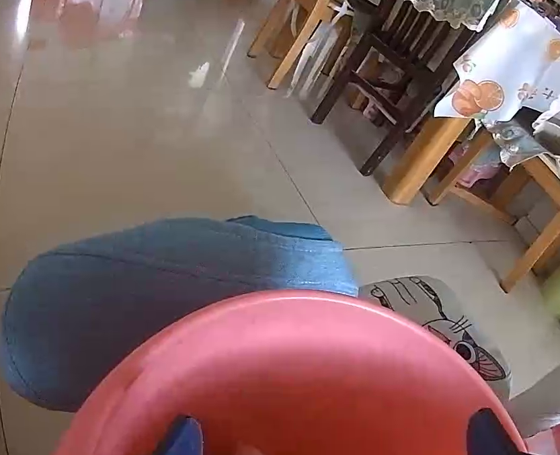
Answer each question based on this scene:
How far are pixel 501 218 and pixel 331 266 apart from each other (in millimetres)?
1621

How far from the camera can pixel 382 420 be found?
0.211 meters

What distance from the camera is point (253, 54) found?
186.5cm

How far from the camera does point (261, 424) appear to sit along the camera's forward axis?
0.216 metres

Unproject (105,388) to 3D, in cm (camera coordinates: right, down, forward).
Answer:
(-5.9, 4.9, 11.9)

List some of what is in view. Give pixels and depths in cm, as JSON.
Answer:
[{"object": "blue cushion", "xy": [179, 287], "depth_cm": 21.5}, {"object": "pink bin", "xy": [340, 355], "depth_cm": 20.2}]

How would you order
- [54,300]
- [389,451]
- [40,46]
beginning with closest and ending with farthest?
[54,300] → [389,451] → [40,46]

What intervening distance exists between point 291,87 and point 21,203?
121.9 cm

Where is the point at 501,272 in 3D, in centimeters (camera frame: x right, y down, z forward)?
(78.2, 13.7, 131.2)

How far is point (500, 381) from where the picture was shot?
524 millimetres

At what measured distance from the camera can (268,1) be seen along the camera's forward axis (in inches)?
111.60

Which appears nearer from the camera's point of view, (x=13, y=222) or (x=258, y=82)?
(x=13, y=222)

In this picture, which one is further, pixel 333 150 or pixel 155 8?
pixel 155 8

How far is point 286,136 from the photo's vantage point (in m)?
1.401

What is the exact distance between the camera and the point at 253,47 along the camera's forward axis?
1831mm

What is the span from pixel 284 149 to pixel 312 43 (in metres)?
0.606

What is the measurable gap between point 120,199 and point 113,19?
1.381 meters

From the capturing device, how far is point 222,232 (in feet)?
0.792
